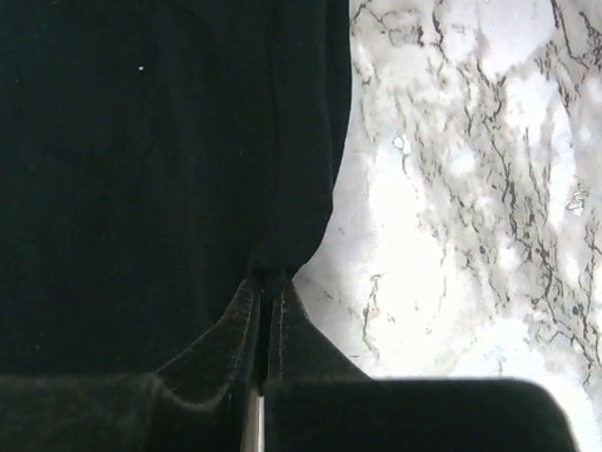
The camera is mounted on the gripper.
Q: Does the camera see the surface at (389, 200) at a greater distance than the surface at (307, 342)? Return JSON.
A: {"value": true}
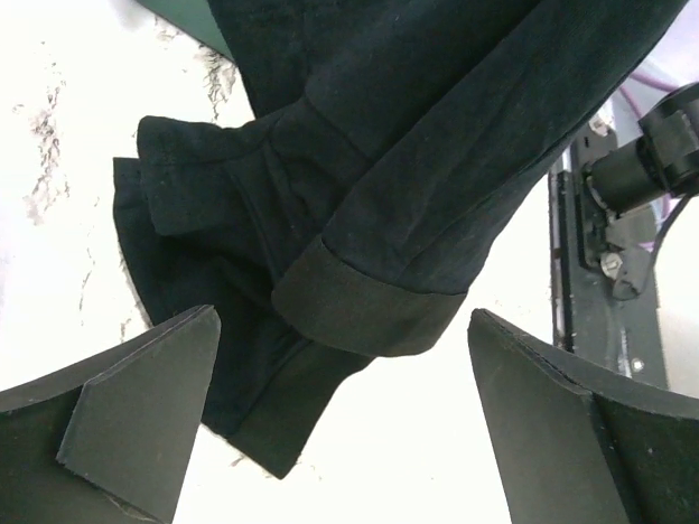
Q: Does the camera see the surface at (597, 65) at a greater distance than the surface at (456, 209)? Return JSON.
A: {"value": false}
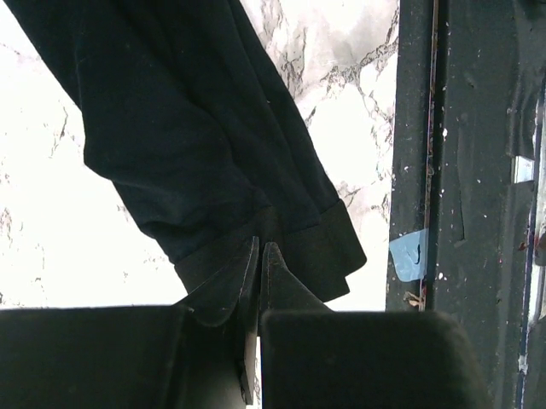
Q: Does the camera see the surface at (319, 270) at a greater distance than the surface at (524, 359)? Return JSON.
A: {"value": false}
